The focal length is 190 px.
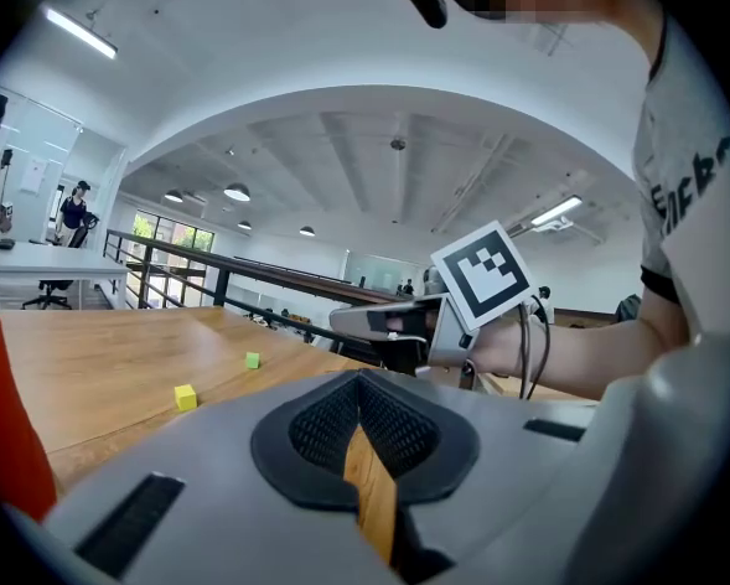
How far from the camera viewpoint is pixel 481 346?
0.157 metres

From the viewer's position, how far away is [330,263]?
5782 mm

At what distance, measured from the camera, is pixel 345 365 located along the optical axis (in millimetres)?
582

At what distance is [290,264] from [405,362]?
6.154 m

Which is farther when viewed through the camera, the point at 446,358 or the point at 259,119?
the point at 259,119

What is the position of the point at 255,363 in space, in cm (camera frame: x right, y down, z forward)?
(-27.0, 18.2, 41.1)

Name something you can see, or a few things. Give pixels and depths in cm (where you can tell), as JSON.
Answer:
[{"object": "green block", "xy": [250, 361], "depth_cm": 40.6}, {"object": "yellow block", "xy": [185, 398]}]

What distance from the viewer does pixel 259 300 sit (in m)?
5.830

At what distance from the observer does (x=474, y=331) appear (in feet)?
0.415

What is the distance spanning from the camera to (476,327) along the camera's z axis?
12.5 cm

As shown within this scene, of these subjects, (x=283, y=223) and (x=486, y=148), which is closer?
(x=486, y=148)

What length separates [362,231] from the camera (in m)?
5.713

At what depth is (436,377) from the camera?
15.2 centimetres

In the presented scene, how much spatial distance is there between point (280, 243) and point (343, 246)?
2.137m

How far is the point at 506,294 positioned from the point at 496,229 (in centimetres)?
5.2

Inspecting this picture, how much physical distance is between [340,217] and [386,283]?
2.580 m

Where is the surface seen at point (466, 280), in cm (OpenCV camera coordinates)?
(7.7, -0.8, 13.2)

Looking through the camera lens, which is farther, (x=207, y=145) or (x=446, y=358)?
(x=207, y=145)
